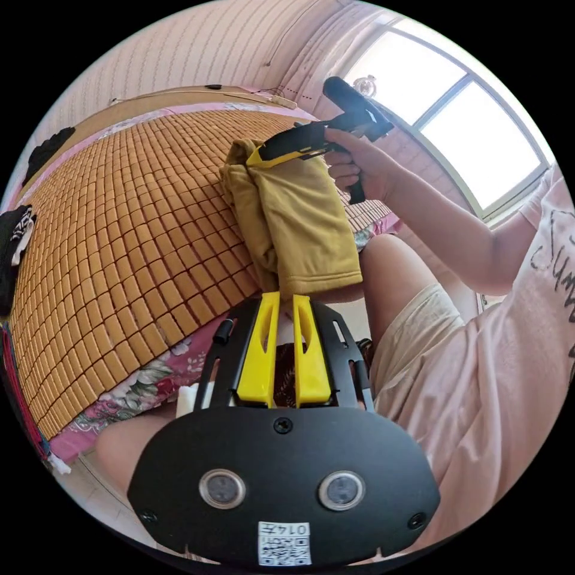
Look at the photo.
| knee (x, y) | (389, 263) |
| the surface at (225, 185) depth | 257 mm |
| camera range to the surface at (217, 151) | 305 mm |
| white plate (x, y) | not visible |
